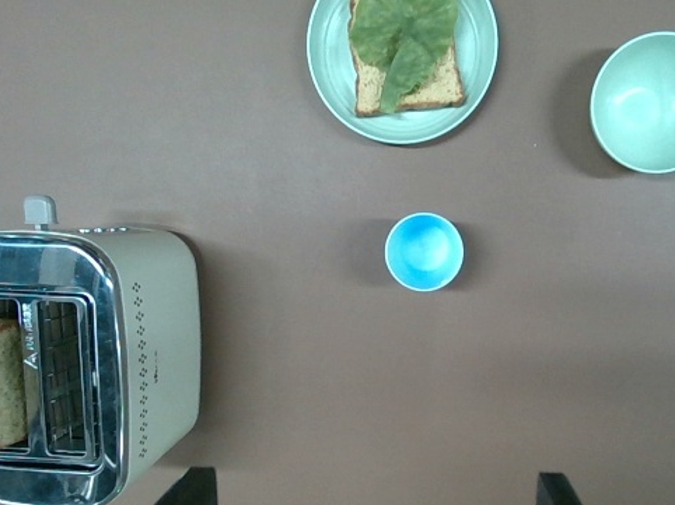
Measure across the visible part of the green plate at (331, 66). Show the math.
Physical size ~ 19.9 cm
Opposite edges: (307, 49), (497, 49)
Size in pixels = 497 - 307 = 190 px
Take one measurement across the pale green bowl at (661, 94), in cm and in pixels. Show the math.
Physical size ~ 13.5 cm
Opposite edges: (660, 32), (660, 172)
Size in pixels = 172 - 32 = 140 px
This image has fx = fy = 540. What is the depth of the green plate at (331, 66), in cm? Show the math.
Depth = focal length * physical size / size in pixels = 540 * 19.9 / 190 = 56.6 cm
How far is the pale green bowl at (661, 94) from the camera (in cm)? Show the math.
Depth = focal length * physical size / size in pixels = 540 * 13.5 / 140 = 52.1 cm
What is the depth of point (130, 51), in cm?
59.4
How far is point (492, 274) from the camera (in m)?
0.616
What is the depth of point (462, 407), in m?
0.640
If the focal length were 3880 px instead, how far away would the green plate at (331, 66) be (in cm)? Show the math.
Depth = focal length * physical size / size in pixels = 3880 * 19.9 / 190 = 406.4 cm
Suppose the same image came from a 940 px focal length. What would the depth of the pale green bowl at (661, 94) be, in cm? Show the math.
Depth = focal length * physical size / size in pixels = 940 * 13.5 / 140 = 90.6 cm
